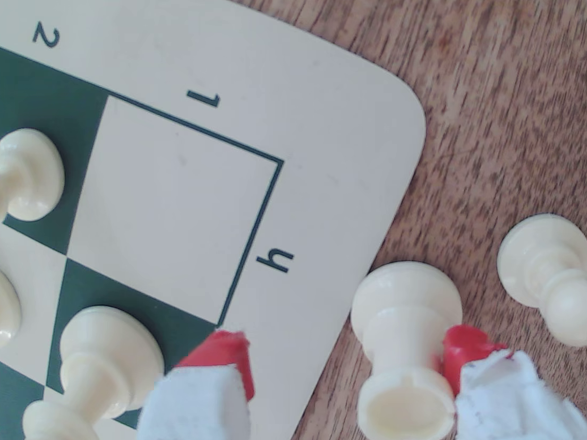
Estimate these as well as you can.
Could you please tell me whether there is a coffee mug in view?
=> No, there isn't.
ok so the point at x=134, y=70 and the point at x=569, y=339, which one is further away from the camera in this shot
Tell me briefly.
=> The point at x=134, y=70, I'd say.
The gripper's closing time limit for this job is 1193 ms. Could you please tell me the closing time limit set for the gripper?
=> 1193 ms
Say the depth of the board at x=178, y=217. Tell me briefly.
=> It's about 126 mm away.
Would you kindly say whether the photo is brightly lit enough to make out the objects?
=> Yes, it's lit well enough.
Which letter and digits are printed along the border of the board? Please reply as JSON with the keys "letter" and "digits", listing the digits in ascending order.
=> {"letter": "h", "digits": [1, 2]}
